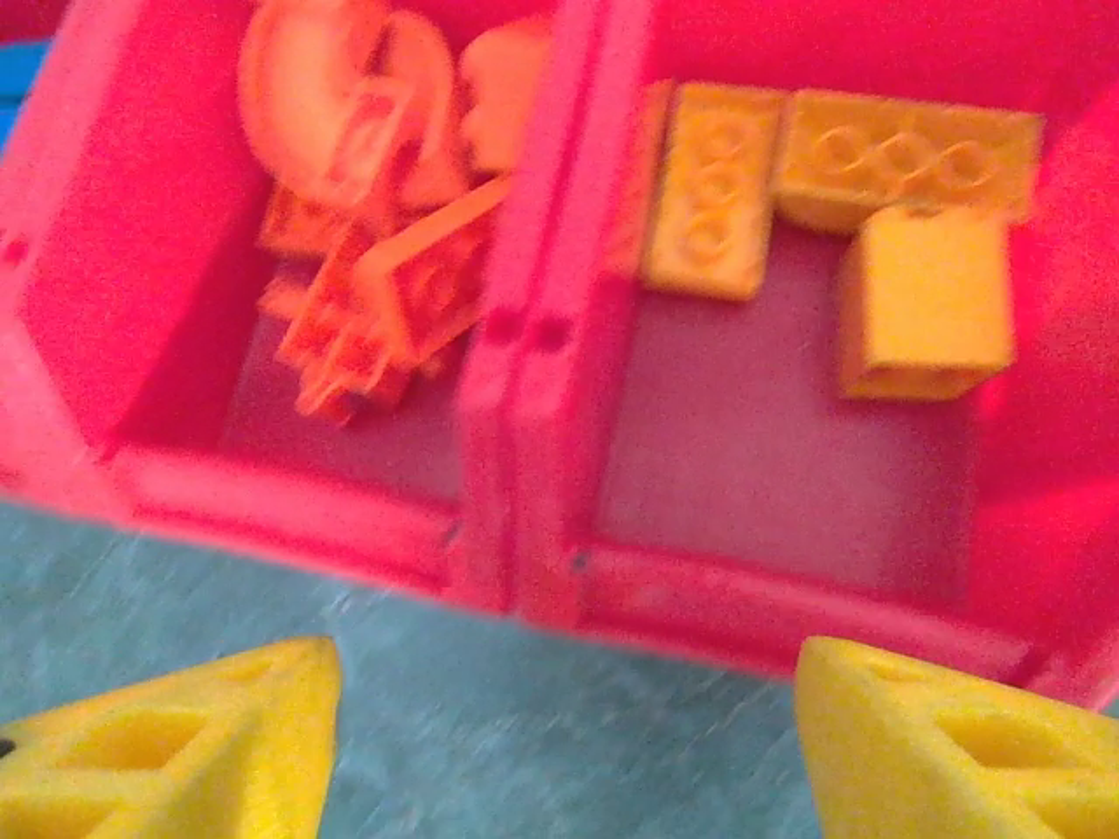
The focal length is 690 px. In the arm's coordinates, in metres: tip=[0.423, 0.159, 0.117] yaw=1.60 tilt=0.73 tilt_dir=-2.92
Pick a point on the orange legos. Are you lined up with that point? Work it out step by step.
Orange legos: at (368, 228)
Where the gripper would land if lowered vertically: (616, 640)
Error right in the picture ≈ -0.069 m
Error up in the picture ≈ 0.111 m
Picture right, in the arm's axes = (cos(yaw), sin(yaw)) = (cos(1.60), sin(1.60)) = (-0.029, 1.000)
Picture up, in the arm's axes = (-sin(yaw), cos(yaw)) = (-1.000, -0.029)
Move = error right × picture right + error up × picture up = -0.069 × (-0.029, 1.000) + 0.111 × (-1.000, -0.029) = (-0.109, -0.072) m
Goal = tip + move = (0.423, 0.159) + (-0.109, -0.072) = (0.314, 0.087) m
Length of the move = √((-0.109)² + (-0.072)²) = 0.131 m
Lined up (within 0.02 m)? 0.131 ≥ 0.02, so no
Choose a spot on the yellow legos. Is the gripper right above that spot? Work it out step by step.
Yellow legos: at (822, 175)
Where the gripper would land if lowered vertically: (616, 640)
Error right in the picture ≈ 0.059 m
Error up in the picture ≈ 0.120 m
Picture right, in the arm's axes = (cos(yaw), sin(yaw)) = (cos(1.60), sin(1.60)) = (-0.029, 1.000)
Picture up, in the arm's axes = (-sin(yaw), cos(yaw)) = (-1.000, -0.029)
Move = error right × picture right + error up × picture up = 0.059 × (-0.029, 1.000) + 0.120 × (-1.000, -0.029) = (-0.122, 0.056) m
Goal = tip + move = (0.423, 0.159) + (-0.122, 0.056) = (0.301, 0.215) m
Length of the move = √((-0.122)² + 0.056²) = 0.134 m
Lined up (within 0.02 m)? 0.134 ≥ 0.02, so no
